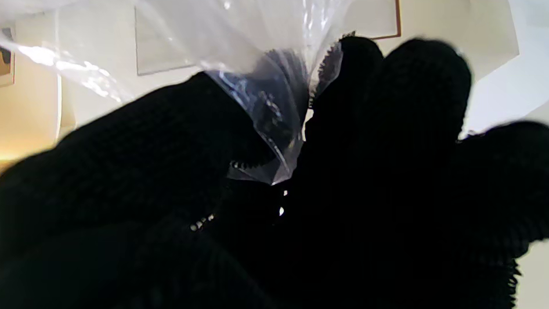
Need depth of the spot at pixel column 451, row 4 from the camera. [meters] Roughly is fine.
Roughly 0.30 meters.
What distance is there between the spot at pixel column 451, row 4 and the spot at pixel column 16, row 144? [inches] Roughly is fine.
27 inches or so.
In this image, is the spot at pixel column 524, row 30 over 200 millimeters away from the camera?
Yep.
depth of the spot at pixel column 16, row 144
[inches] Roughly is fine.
Somewhere near 22 inches.
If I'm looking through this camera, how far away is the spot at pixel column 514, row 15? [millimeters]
Approximately 290 millimeters.
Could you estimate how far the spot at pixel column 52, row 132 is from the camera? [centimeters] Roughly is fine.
About 53 centimeters from the camera.
